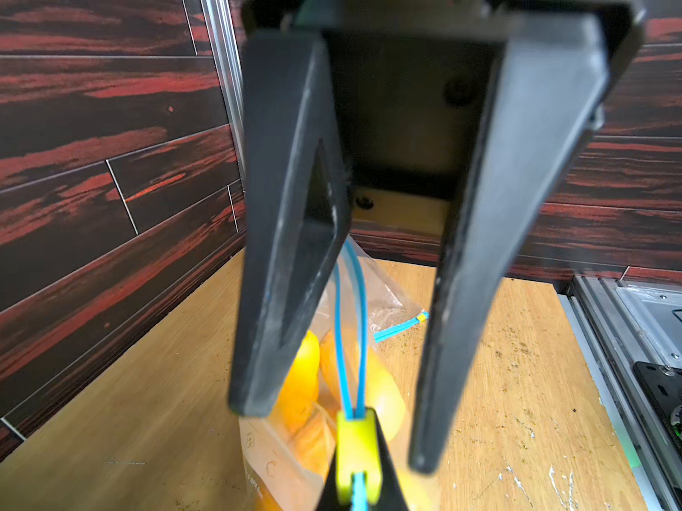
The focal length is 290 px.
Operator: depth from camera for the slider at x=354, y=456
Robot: 71 mm
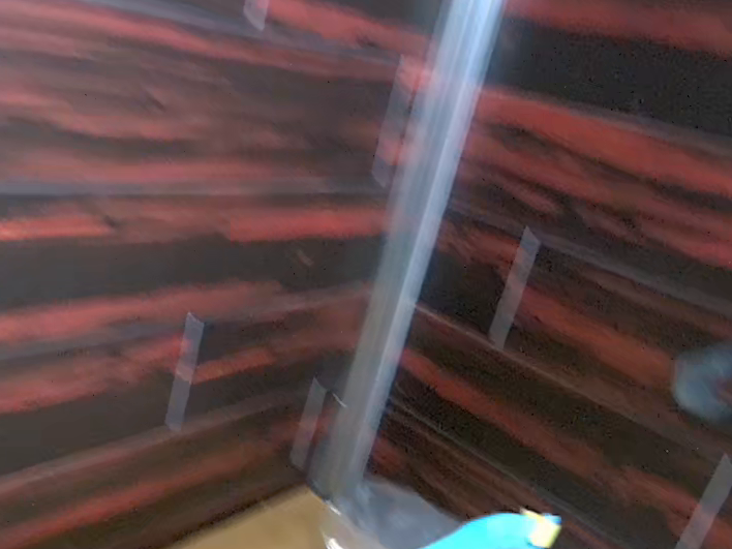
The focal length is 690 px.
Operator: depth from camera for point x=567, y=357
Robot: 696 mm
